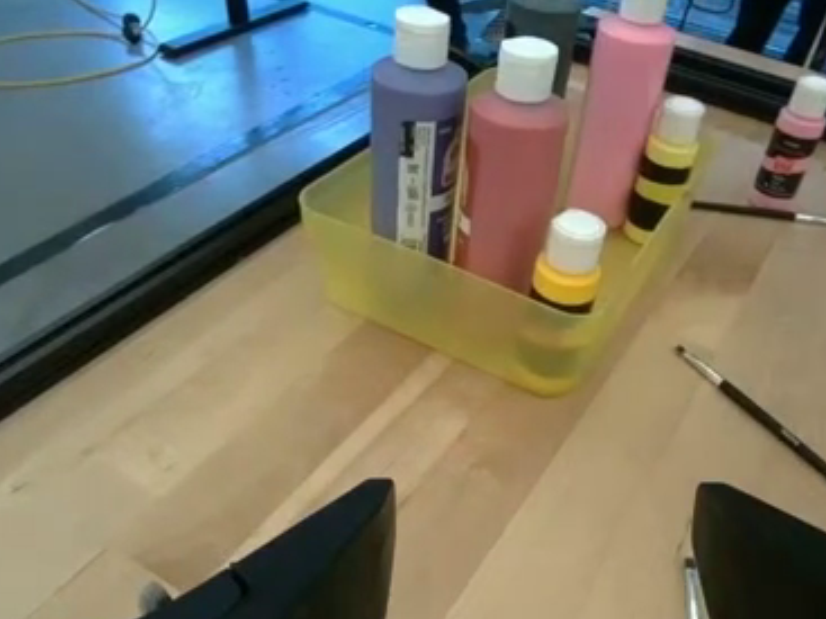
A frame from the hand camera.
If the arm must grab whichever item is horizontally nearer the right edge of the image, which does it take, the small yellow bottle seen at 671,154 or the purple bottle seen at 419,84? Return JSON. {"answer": "the small yellow bottle"}
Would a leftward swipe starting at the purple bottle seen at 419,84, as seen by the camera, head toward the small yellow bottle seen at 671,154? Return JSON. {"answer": "no"}
